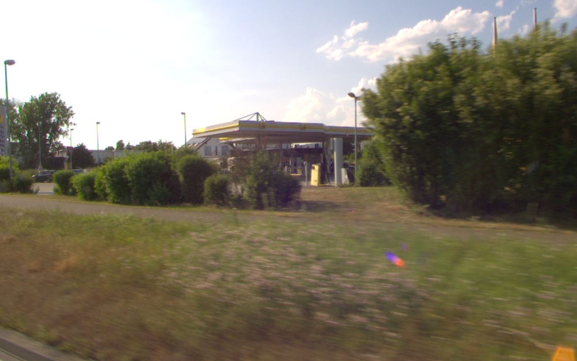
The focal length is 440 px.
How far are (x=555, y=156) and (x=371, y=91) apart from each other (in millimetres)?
4968

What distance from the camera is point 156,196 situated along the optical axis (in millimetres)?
15772

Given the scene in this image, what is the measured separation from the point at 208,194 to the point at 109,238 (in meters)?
6.17

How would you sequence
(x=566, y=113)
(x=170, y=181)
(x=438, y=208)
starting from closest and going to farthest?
(x=566, y=113)
(x=438, y=208)
(x=170, y=181)

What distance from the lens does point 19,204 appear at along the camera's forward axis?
55.9 feet

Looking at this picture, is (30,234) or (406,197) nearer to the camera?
(30,234)

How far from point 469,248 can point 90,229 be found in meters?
7.20

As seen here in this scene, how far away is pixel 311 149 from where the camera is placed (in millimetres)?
77602

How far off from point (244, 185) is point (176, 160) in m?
4.45

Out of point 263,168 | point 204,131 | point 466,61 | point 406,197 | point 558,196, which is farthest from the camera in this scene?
point 204,131

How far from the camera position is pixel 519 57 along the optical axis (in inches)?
368

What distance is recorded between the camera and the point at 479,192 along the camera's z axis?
10.2 meters

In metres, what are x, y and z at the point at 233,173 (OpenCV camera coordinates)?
(-1.80, -0.21, 14.52)

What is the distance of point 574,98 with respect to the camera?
854cm

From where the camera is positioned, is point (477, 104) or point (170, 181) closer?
point (477, 104)

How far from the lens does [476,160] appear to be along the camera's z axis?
32.5ft

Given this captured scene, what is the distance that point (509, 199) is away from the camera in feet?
31.9

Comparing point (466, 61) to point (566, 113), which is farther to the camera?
point (466, 61)

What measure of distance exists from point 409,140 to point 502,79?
2.40 m

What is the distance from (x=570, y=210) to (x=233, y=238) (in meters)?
7.37

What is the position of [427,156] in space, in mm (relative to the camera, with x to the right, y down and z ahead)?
(3312, -548, 10544)

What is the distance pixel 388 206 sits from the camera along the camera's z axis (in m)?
12.6

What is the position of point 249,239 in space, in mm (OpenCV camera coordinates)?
(-529, 781, 6125)
